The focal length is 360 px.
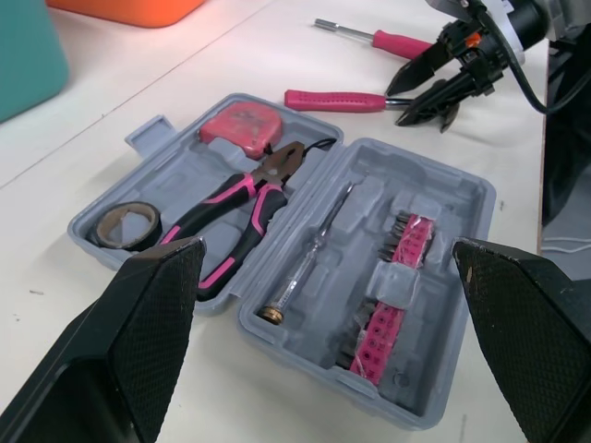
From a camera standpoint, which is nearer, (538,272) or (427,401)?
(538,272)

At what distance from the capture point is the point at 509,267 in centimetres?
7.7

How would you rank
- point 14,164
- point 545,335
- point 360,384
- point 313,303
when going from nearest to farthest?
point 545,335 → point 360,384 → point 313,303 → point 14,164

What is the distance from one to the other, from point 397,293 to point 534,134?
27.3cm

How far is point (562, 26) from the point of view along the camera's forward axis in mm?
305

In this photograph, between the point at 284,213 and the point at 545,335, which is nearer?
the point at 545,335

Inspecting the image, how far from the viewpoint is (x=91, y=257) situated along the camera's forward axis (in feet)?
0.799

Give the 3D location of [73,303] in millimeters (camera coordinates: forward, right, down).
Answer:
(222, -138, 51)

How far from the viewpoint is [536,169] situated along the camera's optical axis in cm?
33.6

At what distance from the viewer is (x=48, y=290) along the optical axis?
227mm

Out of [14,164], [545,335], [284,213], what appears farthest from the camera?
[14,164]

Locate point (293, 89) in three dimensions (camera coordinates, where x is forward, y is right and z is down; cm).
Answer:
(36.9, -0.4, -13.4)

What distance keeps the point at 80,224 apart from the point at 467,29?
34.6 centimetres

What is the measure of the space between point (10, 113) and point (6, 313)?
0.686 feet

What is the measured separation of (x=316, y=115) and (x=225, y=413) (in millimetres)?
276

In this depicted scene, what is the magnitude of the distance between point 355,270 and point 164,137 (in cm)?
18.5

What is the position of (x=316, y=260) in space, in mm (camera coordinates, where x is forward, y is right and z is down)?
(239, 12, 26)

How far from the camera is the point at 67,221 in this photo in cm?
26.2

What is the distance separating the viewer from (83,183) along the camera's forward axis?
28.7 cm

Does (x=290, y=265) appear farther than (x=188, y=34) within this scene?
No

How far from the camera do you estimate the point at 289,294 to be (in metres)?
0.220

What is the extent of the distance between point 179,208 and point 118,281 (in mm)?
203

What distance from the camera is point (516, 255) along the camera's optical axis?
3.12 inches
